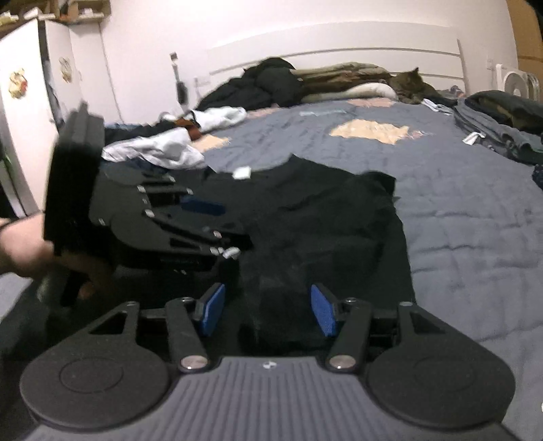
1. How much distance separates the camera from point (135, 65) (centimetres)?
Roughly 163.9 centimetres.
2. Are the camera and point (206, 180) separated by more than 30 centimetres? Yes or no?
Yes.
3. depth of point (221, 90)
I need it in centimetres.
Roughly 125.0 centimetres.
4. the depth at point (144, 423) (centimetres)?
Roughly 3.3 centimetres.
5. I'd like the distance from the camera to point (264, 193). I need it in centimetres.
Roughly 32.6 centimetres.
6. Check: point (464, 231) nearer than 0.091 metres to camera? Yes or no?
No.
